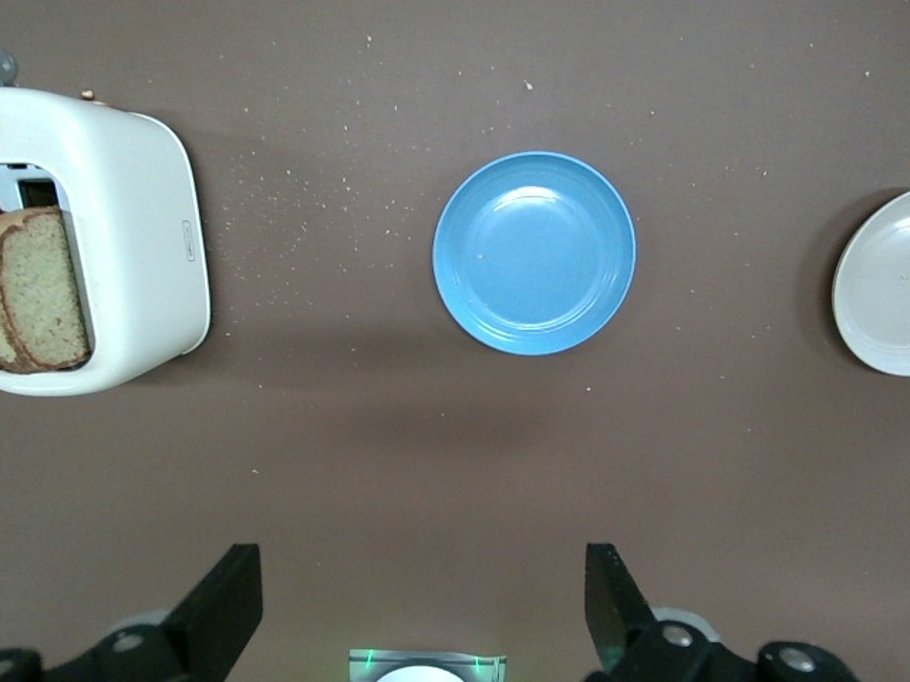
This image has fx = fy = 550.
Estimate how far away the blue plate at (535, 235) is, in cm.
53.6
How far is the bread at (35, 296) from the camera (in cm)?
36.3
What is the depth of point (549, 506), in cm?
63.3
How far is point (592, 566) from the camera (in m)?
0.14
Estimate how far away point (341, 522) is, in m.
0.63
